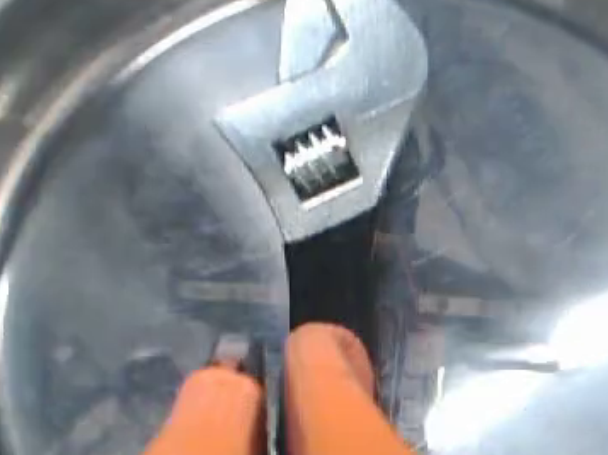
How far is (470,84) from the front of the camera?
199 mm

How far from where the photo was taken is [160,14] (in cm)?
20.0

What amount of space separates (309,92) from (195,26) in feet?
0.119

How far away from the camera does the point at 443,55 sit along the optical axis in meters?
0.199

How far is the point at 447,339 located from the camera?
0.205 m

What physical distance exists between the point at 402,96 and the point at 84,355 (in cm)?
10.2

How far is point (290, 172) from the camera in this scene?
0.628ft

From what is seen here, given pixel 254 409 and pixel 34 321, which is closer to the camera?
pixel 254 409

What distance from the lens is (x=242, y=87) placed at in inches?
8.04

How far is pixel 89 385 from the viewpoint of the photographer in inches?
8.41

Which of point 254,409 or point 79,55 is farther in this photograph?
point 79,55

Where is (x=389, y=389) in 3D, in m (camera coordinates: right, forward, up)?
(0.020, 0.207, -0.039)

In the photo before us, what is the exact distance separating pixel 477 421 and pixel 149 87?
11.4 cm

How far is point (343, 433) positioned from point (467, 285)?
0.119 meters

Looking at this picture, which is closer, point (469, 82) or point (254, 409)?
point (254, 409)

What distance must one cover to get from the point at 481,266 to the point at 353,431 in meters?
0.119

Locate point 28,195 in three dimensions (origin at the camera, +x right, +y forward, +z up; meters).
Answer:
(-0.070, 0.210, 0.008)

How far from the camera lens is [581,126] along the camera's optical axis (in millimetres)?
198

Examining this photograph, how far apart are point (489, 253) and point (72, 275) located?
0.339 ft

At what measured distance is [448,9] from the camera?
0.198m

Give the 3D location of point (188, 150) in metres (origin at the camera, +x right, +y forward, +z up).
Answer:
(-0.029, 0.207, 0.019)
